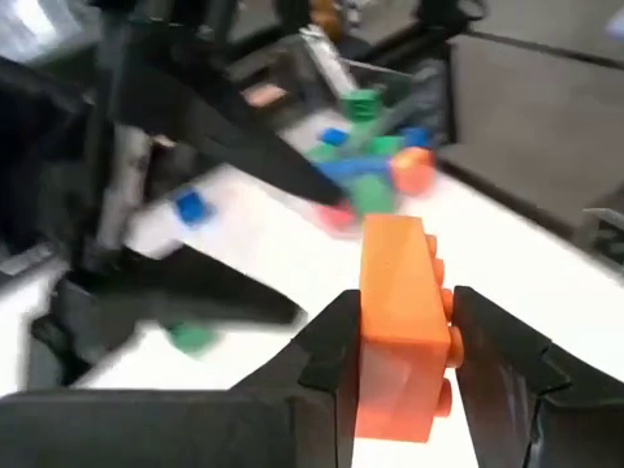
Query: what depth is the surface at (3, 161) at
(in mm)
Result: roughly 149mm
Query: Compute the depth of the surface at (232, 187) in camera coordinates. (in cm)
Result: roughly 53cm
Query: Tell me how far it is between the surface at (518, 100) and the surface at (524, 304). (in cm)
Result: roughly 184cm
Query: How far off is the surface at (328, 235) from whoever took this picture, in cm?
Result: roughly 41cm
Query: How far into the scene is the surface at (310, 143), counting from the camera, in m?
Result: roughly 0.54m
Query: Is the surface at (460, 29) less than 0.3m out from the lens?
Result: no
